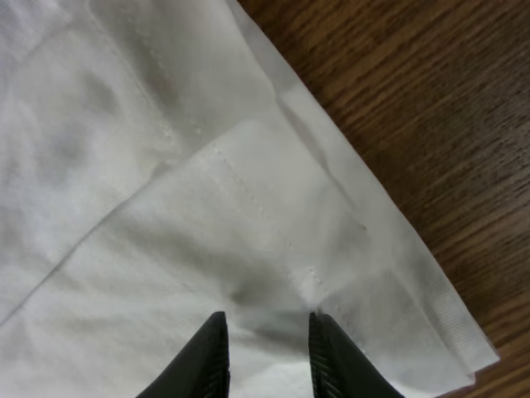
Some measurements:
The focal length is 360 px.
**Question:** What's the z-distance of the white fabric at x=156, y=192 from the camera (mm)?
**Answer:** 97

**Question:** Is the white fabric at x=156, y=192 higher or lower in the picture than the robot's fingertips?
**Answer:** higher

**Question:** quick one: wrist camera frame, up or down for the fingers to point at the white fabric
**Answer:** up

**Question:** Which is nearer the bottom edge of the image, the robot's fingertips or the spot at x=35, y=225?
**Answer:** the robot's fingertips

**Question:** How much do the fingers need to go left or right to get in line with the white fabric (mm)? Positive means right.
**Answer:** -33

